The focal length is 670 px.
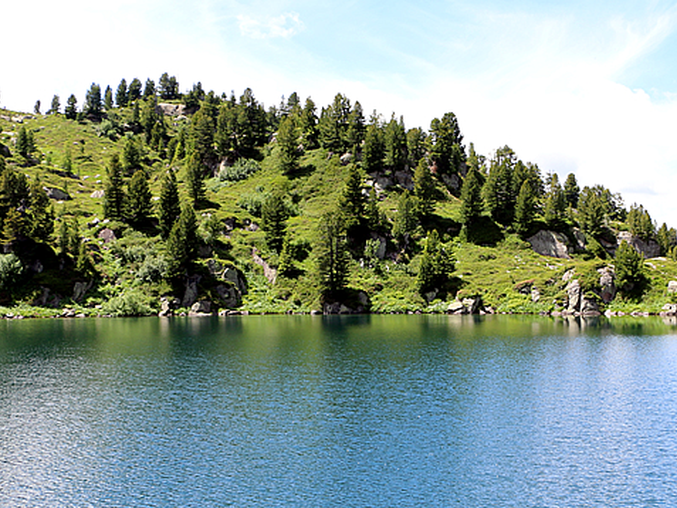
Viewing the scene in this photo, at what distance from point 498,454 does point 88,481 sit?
977 inches

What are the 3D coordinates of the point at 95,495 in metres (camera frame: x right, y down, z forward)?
(-12.74, 13.08, 38.64)

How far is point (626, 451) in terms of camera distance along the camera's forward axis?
140 ft

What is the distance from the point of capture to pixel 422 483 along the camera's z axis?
1503 inches

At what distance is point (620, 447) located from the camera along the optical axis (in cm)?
4377

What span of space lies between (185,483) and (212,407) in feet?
67.6

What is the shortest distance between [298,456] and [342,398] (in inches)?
762

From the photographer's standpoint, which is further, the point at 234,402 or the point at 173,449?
the point at 234,402

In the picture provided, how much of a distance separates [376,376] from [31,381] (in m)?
35.4

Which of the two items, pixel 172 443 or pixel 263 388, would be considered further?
pixel 263 388

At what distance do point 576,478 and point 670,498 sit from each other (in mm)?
5628

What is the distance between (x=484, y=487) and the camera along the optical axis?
37.1m

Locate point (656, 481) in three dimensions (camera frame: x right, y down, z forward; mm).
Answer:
(18332, 13205, 36410)

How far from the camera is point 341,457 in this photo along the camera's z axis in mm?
43850

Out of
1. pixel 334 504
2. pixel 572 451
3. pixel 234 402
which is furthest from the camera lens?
pixel 234 402

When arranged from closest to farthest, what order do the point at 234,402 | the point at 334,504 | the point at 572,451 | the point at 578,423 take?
the point at 334,504, the point at 572,451, the point at 578,423, the point at 234,402

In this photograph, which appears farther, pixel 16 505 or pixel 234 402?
pixel 234 402

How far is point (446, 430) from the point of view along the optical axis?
50113mm

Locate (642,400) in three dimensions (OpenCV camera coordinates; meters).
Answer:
(28.77, 13.99, 60.08)

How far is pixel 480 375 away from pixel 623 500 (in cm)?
4265

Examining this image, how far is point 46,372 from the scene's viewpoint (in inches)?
3182

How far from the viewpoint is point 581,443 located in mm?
45662

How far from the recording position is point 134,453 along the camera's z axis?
153ft
